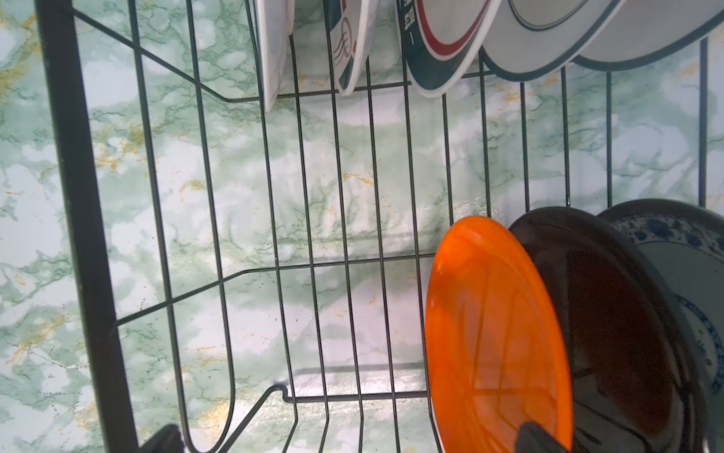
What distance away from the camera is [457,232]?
0.204 m

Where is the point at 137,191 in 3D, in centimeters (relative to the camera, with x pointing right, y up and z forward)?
(-18.9, 2.7, 27.5)

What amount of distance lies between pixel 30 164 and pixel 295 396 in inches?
11.50

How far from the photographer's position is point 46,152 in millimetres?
275

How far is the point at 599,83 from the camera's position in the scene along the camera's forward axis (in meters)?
0.269

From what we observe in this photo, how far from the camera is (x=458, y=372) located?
0.682 ft

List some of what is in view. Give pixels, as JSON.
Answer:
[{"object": "black plate", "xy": [623, 347]}, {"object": "big white plates", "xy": [572, 15]}, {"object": "orange plate", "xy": [492, 374]}]

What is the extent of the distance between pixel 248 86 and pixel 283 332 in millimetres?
187

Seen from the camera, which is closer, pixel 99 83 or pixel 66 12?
pixel 66 12

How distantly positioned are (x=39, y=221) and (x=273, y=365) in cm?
23.4

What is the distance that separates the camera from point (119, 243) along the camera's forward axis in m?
0.276

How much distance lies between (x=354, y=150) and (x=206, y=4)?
16.0cm

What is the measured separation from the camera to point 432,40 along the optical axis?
207 mm

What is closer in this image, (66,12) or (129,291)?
(66,12)

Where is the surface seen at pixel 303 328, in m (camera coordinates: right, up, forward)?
(-0.049, -0.079, 0.274)

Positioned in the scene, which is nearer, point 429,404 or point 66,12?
point 66,12

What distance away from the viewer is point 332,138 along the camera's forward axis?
271 mm

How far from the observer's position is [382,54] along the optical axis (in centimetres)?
26.8
